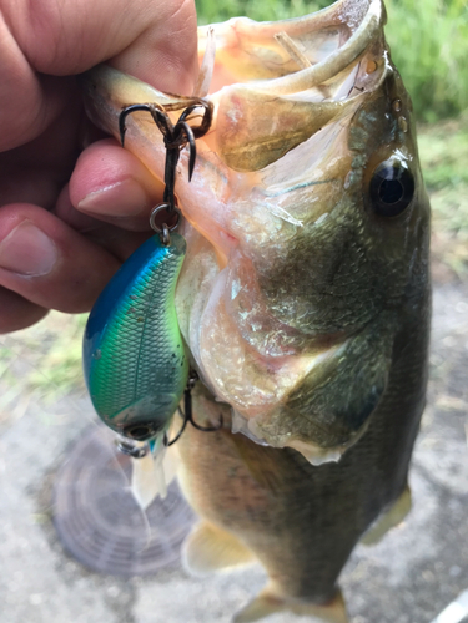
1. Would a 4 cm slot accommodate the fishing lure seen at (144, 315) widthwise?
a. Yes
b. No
a. Yes
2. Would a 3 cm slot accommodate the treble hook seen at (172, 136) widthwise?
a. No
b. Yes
b. Yes
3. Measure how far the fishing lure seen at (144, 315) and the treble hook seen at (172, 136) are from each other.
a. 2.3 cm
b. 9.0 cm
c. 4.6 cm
c. 4.6 cm
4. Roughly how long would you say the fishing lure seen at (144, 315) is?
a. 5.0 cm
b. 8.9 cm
b. 8.9 cm
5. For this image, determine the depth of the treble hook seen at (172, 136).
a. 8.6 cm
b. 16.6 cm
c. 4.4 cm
b. 16.6 cm
